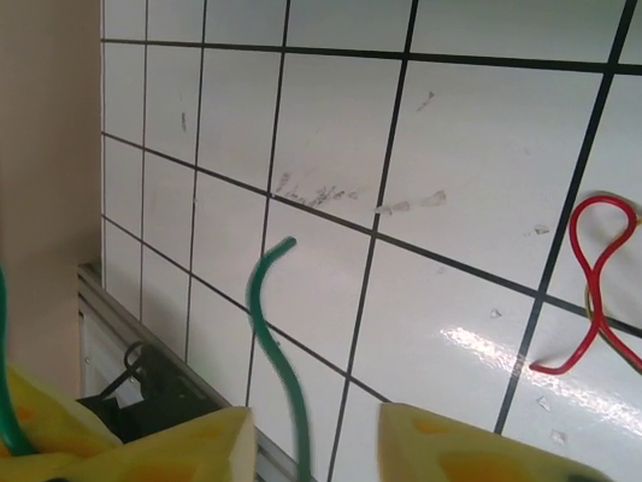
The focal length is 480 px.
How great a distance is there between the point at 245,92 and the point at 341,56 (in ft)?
0.315

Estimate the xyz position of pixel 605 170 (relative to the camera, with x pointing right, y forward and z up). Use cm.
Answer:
(11.7, 20.0, 2.9)

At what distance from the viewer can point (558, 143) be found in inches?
8.30

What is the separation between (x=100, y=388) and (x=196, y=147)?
433mm

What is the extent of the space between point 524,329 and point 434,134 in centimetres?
10.8

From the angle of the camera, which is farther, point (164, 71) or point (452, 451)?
point (164, 71)

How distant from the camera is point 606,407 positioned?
0.209 m

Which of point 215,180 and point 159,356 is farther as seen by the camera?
point 159,356

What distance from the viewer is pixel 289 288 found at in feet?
1.141

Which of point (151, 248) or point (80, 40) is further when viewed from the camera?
point (80, 40)

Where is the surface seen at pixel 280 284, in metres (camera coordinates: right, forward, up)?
(-0.031, 0.355, -0.033)

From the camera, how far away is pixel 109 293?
0.591 metres

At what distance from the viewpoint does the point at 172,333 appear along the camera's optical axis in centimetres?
48.4

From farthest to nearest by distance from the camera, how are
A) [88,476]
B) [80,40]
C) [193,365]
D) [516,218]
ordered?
[80,40] > [193,365] > [516,218] > [88,476]

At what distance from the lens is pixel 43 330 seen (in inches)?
25.64

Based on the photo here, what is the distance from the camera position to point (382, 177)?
0.913 feet

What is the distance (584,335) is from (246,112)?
0.868 feet

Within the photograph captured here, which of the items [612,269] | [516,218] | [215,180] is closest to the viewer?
[612,269]

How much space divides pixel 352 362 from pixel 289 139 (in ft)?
0.513

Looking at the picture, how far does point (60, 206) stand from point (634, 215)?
633 mm

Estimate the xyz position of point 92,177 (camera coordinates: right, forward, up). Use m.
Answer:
(-0.308, 0.630, 0.085)

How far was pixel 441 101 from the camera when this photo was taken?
247 millimetres

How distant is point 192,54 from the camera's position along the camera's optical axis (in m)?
0.397
